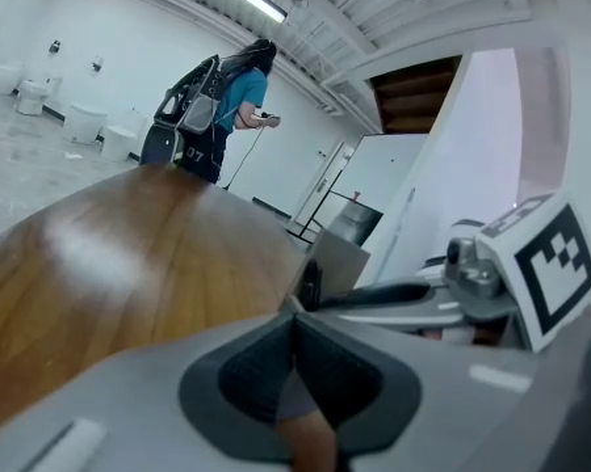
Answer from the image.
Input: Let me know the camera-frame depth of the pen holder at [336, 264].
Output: 7.1 in
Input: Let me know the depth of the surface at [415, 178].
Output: 41.4 in
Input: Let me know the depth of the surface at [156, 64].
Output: 72.7 in
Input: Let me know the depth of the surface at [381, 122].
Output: 90.2 in
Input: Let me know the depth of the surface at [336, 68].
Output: 82.0 in
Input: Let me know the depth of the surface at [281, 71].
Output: 97.3 in
